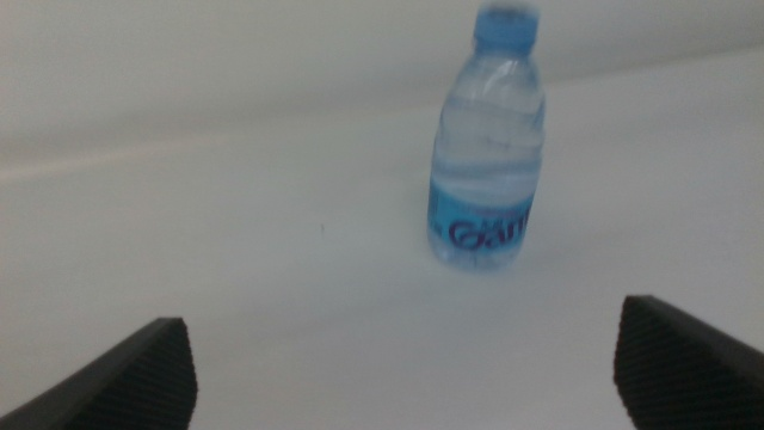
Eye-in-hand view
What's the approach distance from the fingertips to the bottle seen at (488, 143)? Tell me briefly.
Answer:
188 mm ahead.
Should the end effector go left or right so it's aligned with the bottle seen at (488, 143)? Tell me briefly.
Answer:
Confirmed: right.
